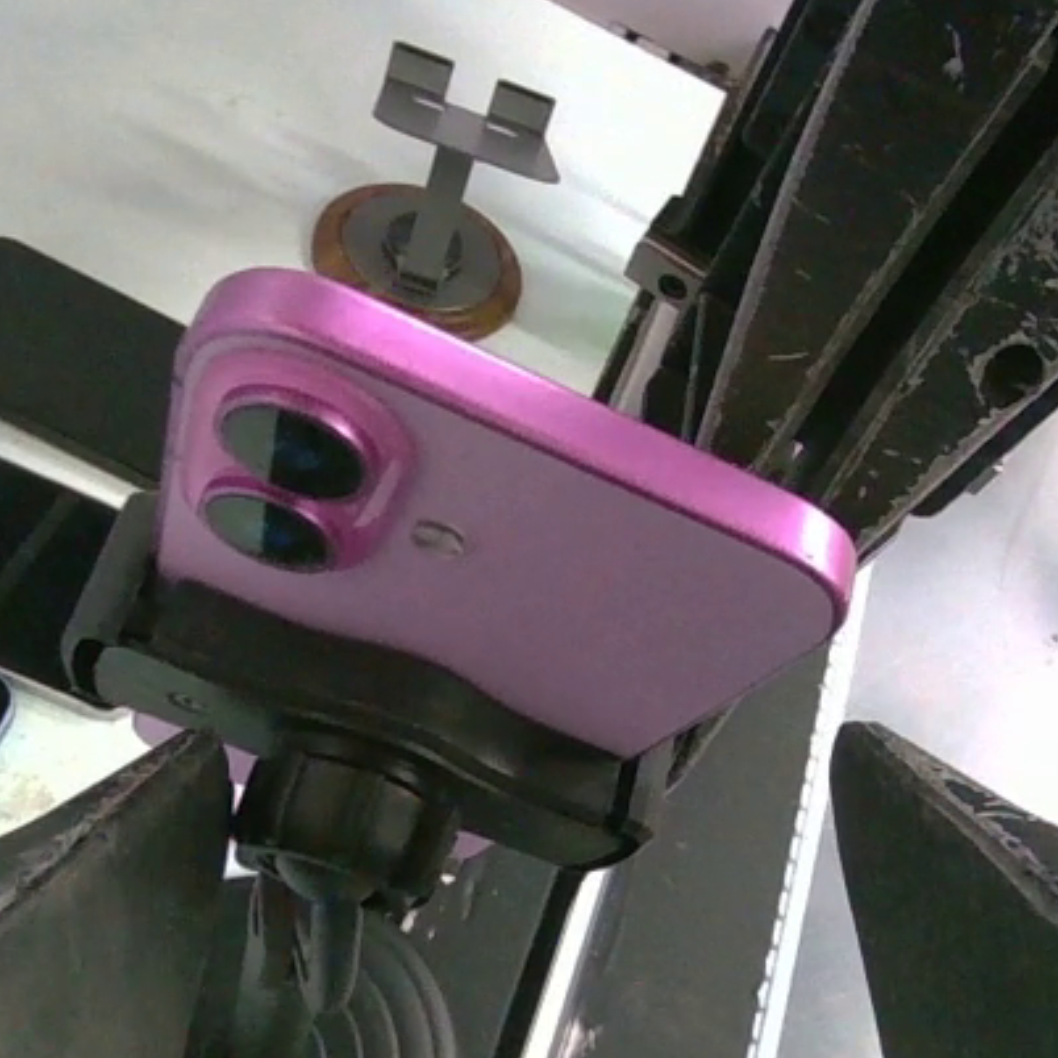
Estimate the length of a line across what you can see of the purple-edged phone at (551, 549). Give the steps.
Physical size ≈ 7.0 cm
Opposite edges: (174, 399), (810, 652)
Size in pixels = sqrt((810 - 174)^2 + (652 - 399)^2) = 684 px
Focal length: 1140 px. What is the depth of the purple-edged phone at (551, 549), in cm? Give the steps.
Depth = focal length * physical size / size in pixels = 1140 * 7.0 / 684 = 11.7 cm
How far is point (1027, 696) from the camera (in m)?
0.484
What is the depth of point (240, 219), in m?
0.485
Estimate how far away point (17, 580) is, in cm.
36.4
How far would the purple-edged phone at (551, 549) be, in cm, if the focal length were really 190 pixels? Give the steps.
Depth = focal length * physical size / size in pixels = 190 * 7.0 / 684 = 1.9 cm
